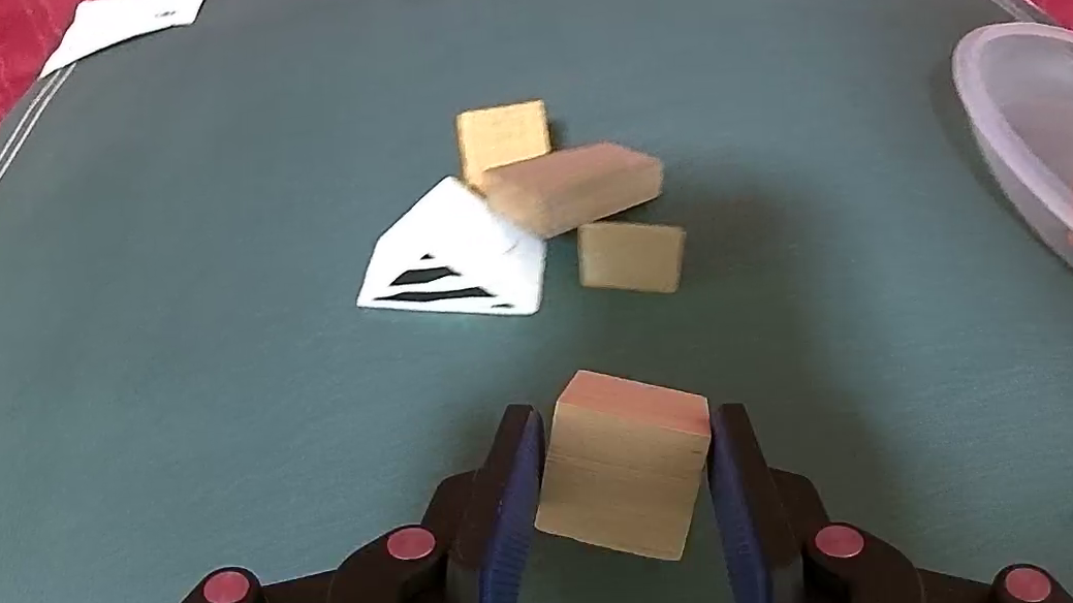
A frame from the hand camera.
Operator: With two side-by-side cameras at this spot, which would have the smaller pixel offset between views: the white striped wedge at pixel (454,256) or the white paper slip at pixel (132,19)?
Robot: the white paper slip
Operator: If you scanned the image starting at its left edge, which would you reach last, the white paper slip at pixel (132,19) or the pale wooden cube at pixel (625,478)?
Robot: the pale wooden cube
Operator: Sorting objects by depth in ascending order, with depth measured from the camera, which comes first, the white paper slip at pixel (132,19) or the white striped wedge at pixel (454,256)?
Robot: the white striped wedge
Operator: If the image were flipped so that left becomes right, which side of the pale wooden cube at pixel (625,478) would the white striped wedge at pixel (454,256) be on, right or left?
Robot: right
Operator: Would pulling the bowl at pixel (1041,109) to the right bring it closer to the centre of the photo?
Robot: no
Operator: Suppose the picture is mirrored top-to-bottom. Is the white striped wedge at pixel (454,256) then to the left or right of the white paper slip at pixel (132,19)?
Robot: right
